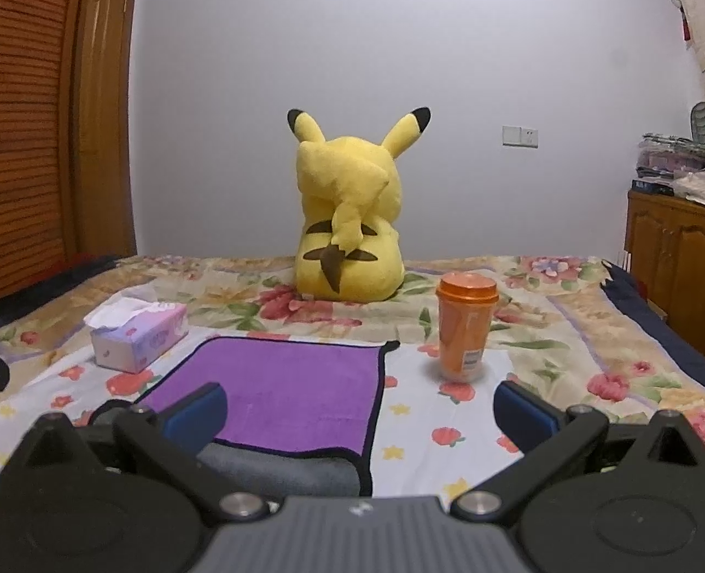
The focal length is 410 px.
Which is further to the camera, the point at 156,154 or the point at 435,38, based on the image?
the point at 156,154

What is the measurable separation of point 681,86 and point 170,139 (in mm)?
2674

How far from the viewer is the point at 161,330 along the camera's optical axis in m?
0.575

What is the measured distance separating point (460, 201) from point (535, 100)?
608 mm

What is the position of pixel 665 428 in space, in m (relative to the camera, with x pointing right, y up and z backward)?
(0.072, -0.033, -0.068)

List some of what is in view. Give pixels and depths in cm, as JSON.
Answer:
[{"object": "orange cup", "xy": [466, 334], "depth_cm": 49.0}, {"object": "yellow plush toy", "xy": [347, 221], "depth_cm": 79.2}]

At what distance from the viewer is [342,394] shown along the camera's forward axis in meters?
0.486

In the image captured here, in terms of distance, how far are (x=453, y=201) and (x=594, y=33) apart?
1153mm

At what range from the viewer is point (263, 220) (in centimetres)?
191.0

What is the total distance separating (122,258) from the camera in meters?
1.096

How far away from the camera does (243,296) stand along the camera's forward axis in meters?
0.922

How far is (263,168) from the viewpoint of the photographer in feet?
6.022

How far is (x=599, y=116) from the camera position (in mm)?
1527

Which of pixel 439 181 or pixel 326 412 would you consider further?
pixel 439 181

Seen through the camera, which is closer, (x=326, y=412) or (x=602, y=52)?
(x=326, y=412)

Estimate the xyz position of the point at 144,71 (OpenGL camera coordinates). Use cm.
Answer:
(-112.2, 115.3, -174.4)

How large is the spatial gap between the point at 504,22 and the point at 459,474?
1.897m

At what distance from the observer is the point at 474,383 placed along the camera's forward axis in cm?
51.1
